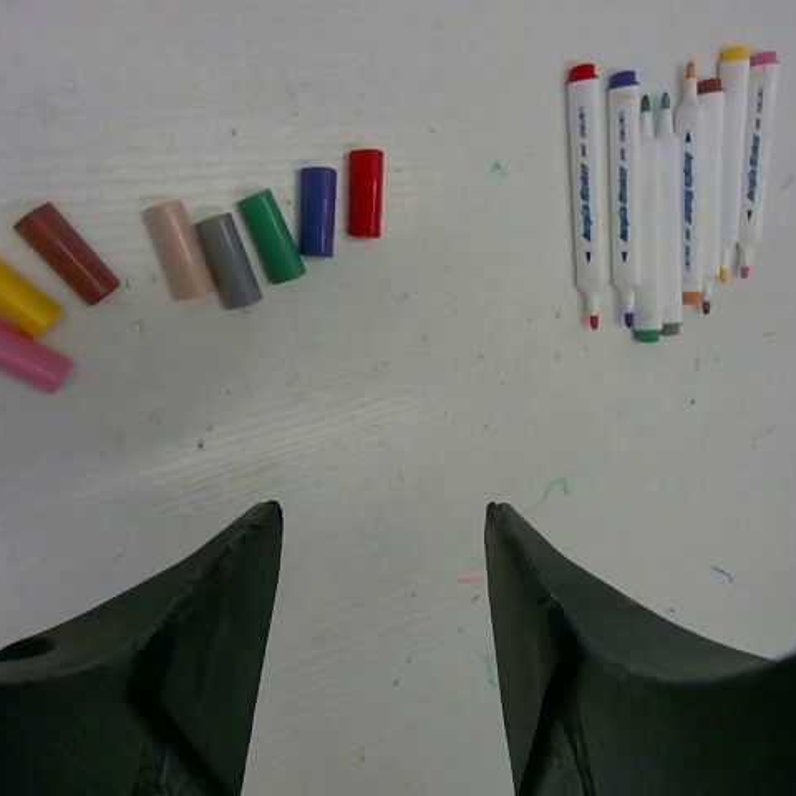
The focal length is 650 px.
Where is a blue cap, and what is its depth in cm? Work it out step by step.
Pixel: (315, 178)
Edge pixels: (316, 256), (318, 166)
Span in the image = sqrt((318 - 316)^2 + (256 - 166)^2) = 90 px
Physical span ≈ 3.0 cm
Distance = focal length * physical span / span in the image = 650 * 3.0 / 90 = 21.7 cm
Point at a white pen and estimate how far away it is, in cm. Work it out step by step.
Pixel: (581, 92)
Edge pixels: (584, 63), (595, 328)
Span in the image = sqrt((595 - 584)^2 + (328 - 63)^2) = 265 px
Physical span ≈ 11.2 cm
Distance = focal length * physical span / span in the image = 650 * 11.2 / 265 = 27.5 cm
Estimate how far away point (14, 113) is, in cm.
18.3
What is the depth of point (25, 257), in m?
0.190
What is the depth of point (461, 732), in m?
0.307
